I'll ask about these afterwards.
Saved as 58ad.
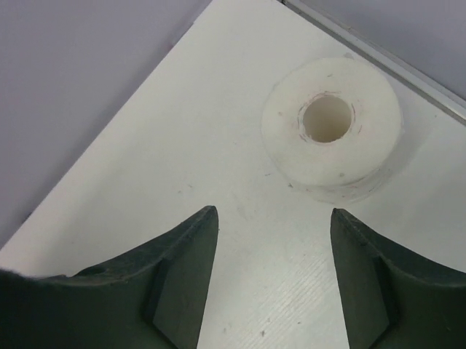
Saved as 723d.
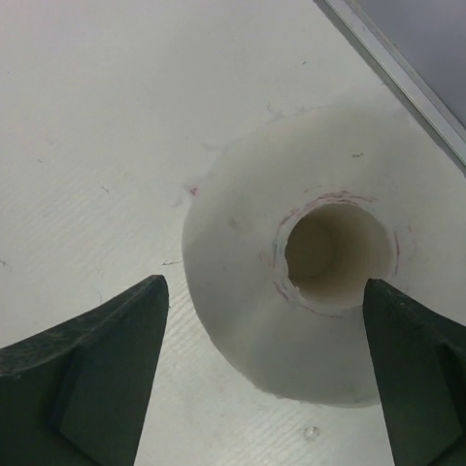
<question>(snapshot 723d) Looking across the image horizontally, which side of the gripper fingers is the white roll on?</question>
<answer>right</answer>
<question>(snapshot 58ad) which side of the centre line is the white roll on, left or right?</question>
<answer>right</answer>
